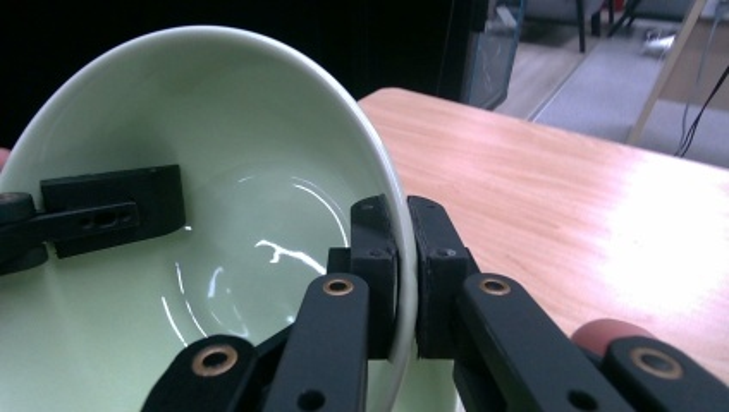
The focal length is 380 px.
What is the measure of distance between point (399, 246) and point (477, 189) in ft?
0.974

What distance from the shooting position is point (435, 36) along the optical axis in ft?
4.139

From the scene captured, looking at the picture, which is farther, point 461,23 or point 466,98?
point 466,98

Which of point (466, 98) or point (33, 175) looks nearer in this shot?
point (33, 175)

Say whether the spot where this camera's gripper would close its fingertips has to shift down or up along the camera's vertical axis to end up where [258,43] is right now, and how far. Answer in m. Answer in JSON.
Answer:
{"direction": "up", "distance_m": 0.047}

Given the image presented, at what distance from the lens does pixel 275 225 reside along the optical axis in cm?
17.1

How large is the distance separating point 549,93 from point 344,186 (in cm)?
235.0

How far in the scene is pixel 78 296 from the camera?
134mm

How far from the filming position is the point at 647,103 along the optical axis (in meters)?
1.341

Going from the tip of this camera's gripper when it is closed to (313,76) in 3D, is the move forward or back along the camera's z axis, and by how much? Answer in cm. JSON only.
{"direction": "back", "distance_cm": 1.9}

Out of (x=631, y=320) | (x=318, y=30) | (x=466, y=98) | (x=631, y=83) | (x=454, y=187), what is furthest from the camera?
(x=631, y=83)

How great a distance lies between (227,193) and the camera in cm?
16.7

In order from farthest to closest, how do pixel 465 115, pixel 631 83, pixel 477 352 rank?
pixel 631 83, pixel 465 115, pixel 477 352

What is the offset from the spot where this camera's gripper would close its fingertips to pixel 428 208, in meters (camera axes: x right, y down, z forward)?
(0.008, -0.006, -0.014)

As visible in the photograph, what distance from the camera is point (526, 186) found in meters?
0.361

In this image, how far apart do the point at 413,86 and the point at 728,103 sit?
3.232 feet

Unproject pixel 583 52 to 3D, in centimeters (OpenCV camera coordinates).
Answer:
(160.8, -112.3, 271.2)

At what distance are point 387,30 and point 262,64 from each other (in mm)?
1315

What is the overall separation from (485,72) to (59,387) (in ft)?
5.734

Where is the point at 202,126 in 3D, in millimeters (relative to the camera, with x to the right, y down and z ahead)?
(-64, -31, 147)

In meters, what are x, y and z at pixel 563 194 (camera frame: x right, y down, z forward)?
(0.187, -0.010, 0.350)

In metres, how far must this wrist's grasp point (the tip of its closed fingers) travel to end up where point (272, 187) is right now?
0.076

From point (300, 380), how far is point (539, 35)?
12.042ft

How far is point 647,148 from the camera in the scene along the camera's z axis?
1594mm

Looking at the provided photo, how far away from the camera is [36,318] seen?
4.66 inches

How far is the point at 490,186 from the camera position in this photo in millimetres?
362

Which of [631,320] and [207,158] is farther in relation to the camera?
[631,320]
